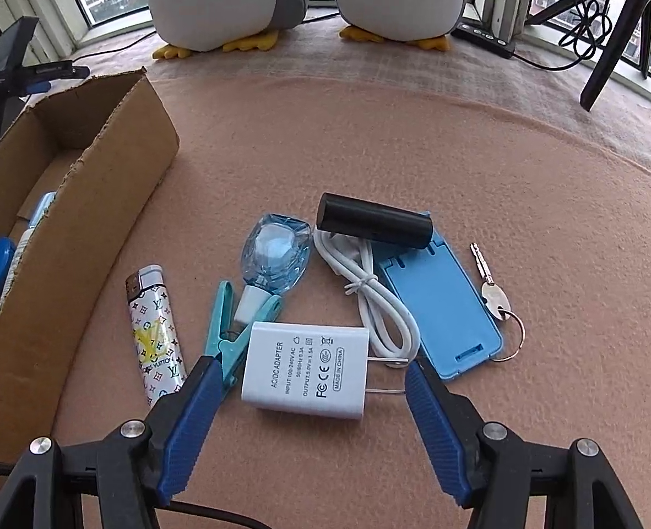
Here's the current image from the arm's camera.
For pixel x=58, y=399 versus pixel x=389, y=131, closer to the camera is pixel x=58, y=399.
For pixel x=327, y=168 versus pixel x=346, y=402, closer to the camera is pixel x=346, y=402.
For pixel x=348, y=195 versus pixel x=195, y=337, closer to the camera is pixel x=195, y=337.
